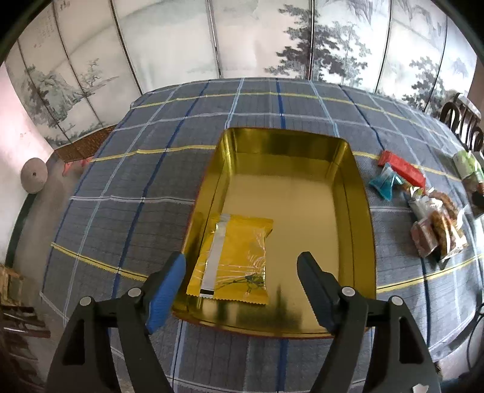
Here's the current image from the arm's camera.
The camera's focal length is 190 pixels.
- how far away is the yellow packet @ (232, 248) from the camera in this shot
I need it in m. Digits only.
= 0.180
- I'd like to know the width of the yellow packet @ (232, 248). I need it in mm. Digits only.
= 65
